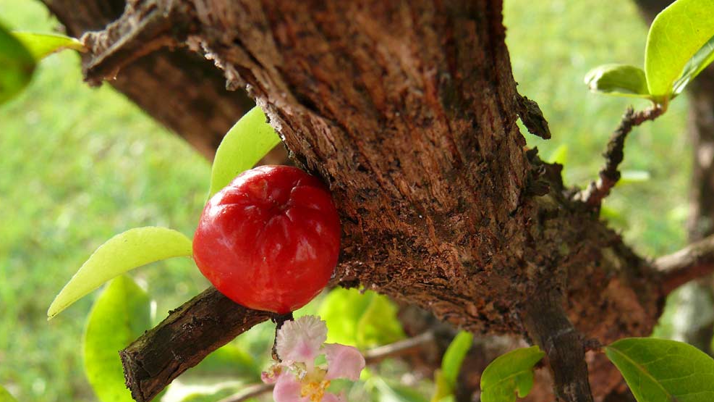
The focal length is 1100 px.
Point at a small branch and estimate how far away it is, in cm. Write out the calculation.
Pixel: (183, 342)
Edges: (126, 379), (240, 306)
Apparent size = √((240 - 126)² + (379 - 306)²) = 135 px
Actual size ≈ 1.9 cm
Depth = focal length · actual size / apparent size = 1100 · 1.9 / 135 = 15.5 cm
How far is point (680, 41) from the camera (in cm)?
16.5
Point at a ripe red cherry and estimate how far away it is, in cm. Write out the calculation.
Pixel: (269, 239)
Edges: (220, 291), (321, 183)
Apparent size = √((321 - 220)² + (291 - 183)²) = 148 px
Actual size ≈ 2.0 cm
Depth = focal length · actual size / apparent size = 1100 · 2.0 / 148 = 14.9 cm
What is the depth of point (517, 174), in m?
0.16
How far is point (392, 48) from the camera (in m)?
0.13
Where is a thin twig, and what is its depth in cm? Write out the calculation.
Pixel: (617, 154)
Edges: (587, 205), (654, 105)
Apparent size = √((654 - 587)² + (205 - 105)²) = 120 px
Actual size ≈ 2.0 cm
Depth = focal length · actual size / apparent size = 1100 · 2.0 / 120 = 18.3 cm
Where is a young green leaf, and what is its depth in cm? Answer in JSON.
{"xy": [111, 339], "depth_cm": 20.7}
